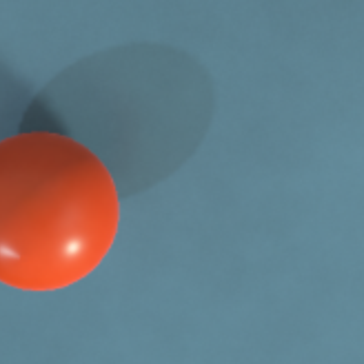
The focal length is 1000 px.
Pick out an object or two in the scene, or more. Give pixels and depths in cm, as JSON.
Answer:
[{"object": "ball", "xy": [38, 211], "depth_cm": 25.2}]

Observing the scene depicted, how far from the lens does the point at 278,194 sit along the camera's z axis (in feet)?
0.956

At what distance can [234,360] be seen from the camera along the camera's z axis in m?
0.327

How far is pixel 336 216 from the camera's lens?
29.4 centimetres

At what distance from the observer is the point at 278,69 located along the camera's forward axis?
0.270m

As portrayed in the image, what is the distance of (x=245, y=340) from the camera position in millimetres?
322

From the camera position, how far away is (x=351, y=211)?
11.54 inches
